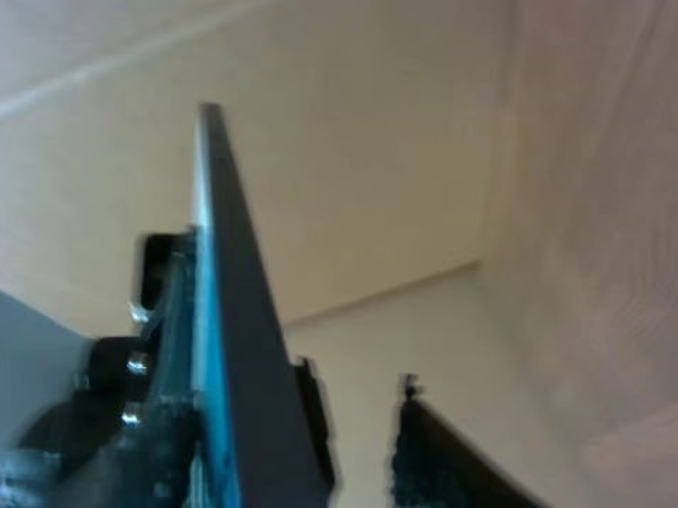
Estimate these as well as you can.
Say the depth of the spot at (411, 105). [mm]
567
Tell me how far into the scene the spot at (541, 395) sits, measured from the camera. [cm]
90.6
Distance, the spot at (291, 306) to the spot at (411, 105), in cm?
49.5
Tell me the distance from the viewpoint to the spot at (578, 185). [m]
0.508
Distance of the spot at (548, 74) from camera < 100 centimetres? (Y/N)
Y
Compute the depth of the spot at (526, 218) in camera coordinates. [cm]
67.7
